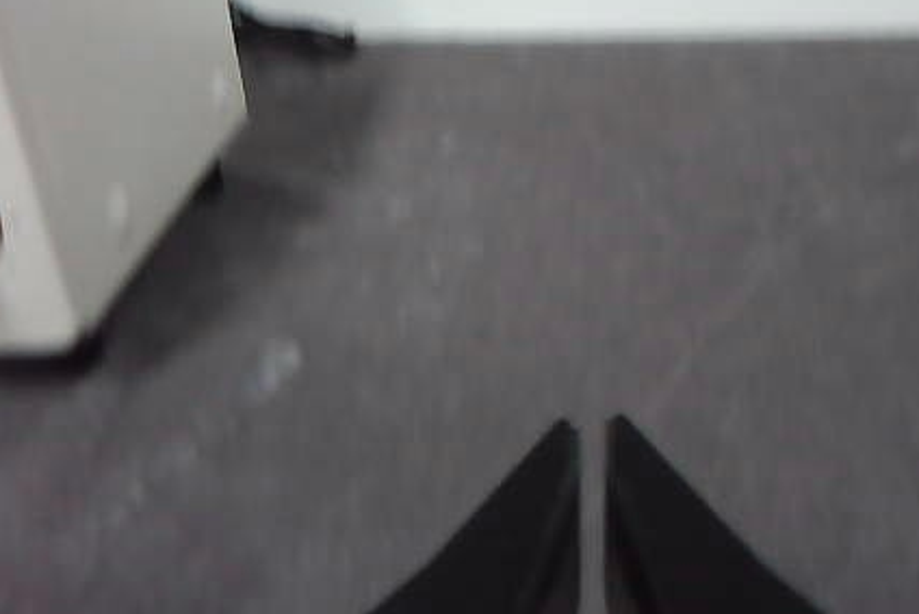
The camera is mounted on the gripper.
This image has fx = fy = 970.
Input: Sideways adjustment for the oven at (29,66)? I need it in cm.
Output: left 16.8 centimeters
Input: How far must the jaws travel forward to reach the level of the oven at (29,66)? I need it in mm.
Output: approximately 187 millimeters
